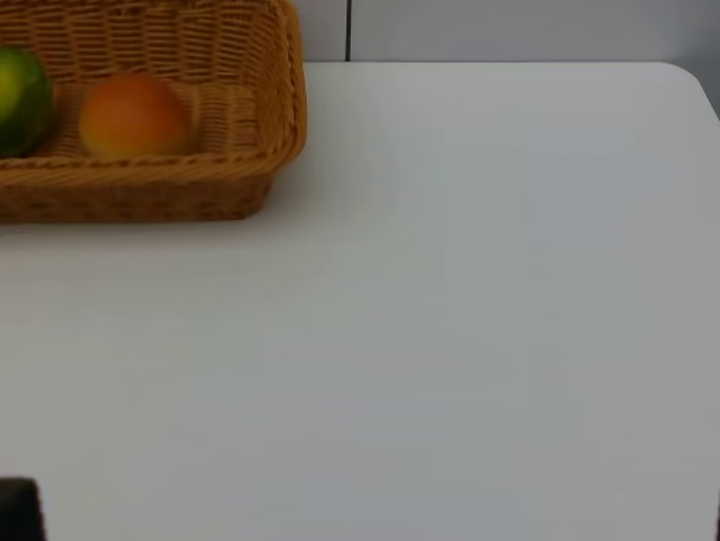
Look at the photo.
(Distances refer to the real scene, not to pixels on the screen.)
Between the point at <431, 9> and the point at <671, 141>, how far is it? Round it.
Approx. 19 cm.
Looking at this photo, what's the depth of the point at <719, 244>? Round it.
Approx. 53 cm.
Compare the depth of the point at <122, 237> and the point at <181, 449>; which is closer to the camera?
The point at <181, 449>.
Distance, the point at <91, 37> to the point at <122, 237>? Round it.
Approx. 17 cm.
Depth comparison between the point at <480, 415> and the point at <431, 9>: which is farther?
The point at <431, 9>.
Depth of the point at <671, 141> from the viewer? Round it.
Approx. 60 cm.
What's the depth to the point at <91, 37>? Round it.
Approx. 60 cm.
